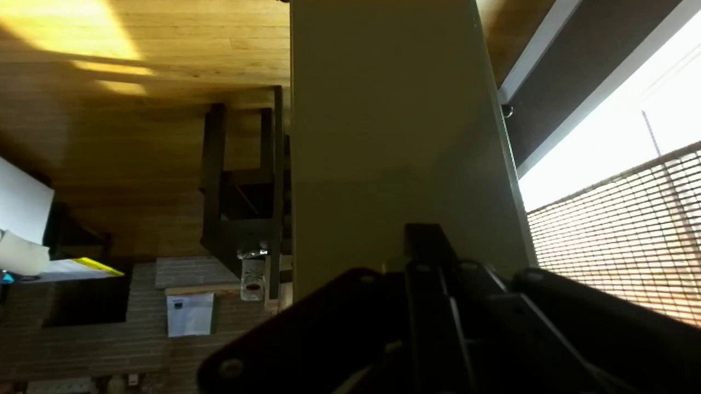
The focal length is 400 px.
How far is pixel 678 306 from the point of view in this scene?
47.99 inches

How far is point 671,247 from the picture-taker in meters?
1.210

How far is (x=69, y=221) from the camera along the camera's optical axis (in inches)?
122.44

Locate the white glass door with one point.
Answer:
(391,121)

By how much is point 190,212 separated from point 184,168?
0.757 meters

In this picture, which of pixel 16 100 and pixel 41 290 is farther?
pixel 41 290

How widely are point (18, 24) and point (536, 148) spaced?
2091mm

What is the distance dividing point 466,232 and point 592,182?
157.4cm

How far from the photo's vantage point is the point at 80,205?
2.971 meters

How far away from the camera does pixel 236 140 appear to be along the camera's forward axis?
7.369ft

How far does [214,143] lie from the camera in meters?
2.075

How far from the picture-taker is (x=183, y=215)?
3251 mm

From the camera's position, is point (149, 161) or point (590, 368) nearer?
point (590, 368)

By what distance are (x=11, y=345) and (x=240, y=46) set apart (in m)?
4.262

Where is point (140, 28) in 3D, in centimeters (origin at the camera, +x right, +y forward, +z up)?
(-79.4, 149.4, 64.1)

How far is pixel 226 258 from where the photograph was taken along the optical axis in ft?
7.734

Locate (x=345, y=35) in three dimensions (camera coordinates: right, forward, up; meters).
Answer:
(-0.004, 0.186, 0.076)

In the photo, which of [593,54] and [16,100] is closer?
[593,54]
